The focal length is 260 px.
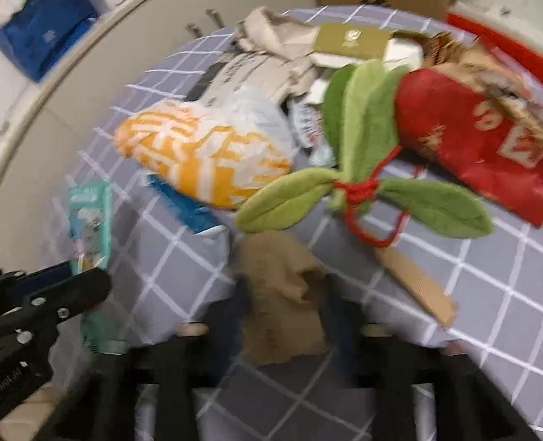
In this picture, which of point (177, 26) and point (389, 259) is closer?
point (389, 259)

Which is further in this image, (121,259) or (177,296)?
(121,259)

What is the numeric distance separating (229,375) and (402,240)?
11.7 centimetres

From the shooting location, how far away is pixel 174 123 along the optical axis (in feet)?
0.458

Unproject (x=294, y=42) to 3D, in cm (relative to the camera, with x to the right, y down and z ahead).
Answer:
(1.7, -14.7, 18.0)

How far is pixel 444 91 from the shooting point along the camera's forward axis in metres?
0.089

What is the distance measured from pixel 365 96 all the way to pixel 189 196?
10.8cm

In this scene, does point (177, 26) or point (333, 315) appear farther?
point (177, 26)

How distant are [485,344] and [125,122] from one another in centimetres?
25.0

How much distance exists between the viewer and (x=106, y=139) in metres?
0.234

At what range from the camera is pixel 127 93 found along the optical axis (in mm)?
259

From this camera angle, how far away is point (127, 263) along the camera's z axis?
16.7 cm

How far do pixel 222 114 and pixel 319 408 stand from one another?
16.3 centimetres

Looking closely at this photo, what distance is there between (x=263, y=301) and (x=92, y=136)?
29.1cm

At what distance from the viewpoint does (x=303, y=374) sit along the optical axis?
0.373 ft

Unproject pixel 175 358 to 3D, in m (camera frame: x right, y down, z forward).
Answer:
(-0.029, 0.041, 0.067)

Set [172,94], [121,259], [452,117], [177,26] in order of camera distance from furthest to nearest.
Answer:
[177,26] → [172,94] → [121,259] → [452,117]

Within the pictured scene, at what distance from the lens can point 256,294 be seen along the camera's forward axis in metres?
0.110

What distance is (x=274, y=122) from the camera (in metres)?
0.126

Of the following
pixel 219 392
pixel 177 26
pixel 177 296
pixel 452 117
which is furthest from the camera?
pixel 177 26

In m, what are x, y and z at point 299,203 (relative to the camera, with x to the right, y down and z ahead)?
(0.015, -0.009, 0.136)

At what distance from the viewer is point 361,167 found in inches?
4.49

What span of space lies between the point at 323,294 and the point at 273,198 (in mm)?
52
